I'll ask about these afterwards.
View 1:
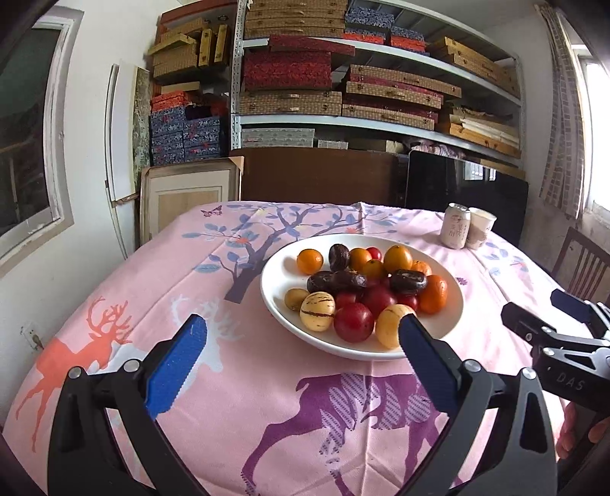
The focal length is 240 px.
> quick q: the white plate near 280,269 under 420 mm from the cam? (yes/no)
Yes
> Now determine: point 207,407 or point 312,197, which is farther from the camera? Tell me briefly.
That's point 312,197.
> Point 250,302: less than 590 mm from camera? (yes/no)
Yes
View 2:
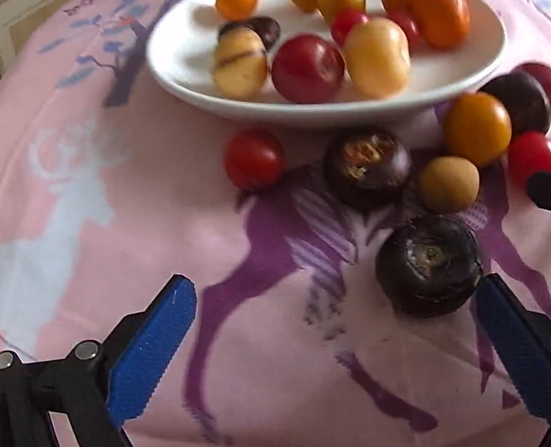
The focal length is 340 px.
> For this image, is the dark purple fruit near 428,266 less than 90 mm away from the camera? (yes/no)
No
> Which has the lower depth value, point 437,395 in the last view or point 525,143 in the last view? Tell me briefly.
Point 437,395 in the last view is closer.
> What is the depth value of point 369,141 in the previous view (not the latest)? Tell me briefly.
Approximately 1169 mm.
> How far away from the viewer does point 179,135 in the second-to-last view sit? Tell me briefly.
1157 mm from the camera.
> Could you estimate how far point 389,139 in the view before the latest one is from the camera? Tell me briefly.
Maybe 1187 mm.
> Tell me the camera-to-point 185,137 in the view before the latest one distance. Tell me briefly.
1165 mm, roughly.
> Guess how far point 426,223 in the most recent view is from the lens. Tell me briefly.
124 mm or so.
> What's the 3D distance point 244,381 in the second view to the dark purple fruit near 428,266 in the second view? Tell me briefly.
It's about 81 mm.
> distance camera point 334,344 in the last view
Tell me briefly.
Looks like 124 mm.
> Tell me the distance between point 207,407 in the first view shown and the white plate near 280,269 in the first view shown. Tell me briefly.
About 199 mm.
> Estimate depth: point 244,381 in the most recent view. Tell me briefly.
Depth: 121 mm.
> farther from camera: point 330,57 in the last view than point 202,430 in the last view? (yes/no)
Yes
